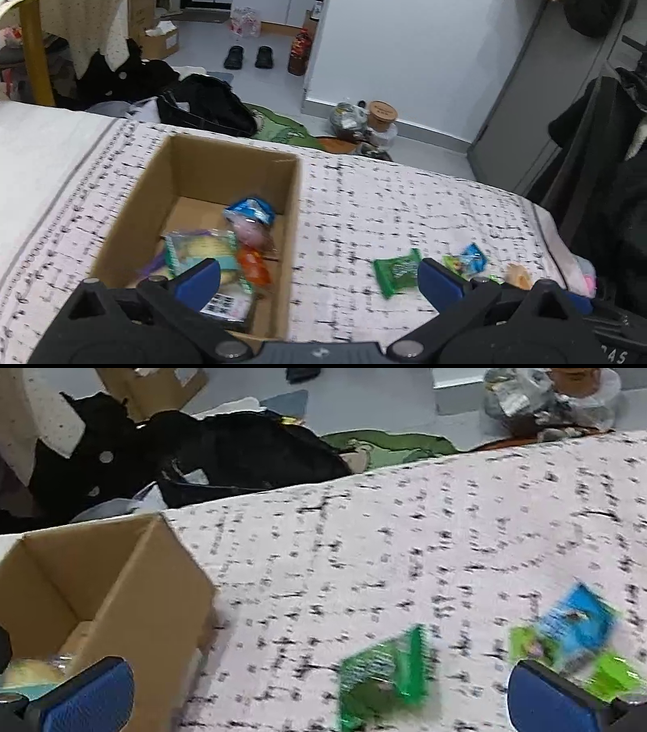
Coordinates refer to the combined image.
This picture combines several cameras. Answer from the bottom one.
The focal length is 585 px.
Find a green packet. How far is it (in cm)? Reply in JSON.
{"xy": [382, 679], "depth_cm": 29.2}
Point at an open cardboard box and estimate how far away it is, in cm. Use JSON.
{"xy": [139, 570], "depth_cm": 34.6}
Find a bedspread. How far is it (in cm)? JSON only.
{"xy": [616, 508], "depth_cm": 34.0}
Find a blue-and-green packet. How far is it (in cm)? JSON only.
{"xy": [576, 625], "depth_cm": 27.4}
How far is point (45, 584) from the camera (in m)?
0.452
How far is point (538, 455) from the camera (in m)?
0.409
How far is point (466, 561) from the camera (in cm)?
36.9
